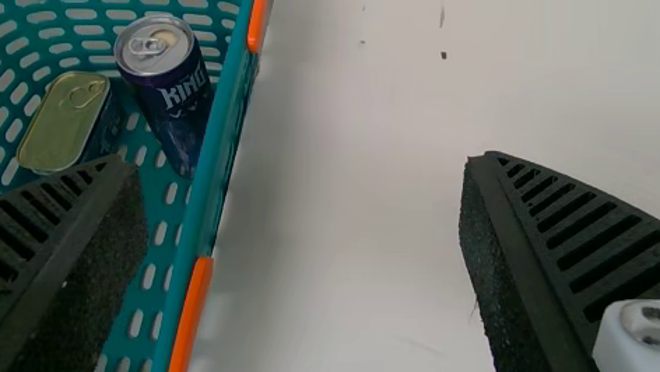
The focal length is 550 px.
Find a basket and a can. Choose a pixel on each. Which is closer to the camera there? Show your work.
Basket: at (11, 2), depth ≈ 44.3 cm
Can: at (158, 52), depth ≈ 37.2 cm
Compare the depths: 37.2 < 44.3
Closer to the camera: can
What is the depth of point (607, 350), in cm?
6.6
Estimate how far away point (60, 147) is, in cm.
45.5
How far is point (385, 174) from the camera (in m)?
0.336
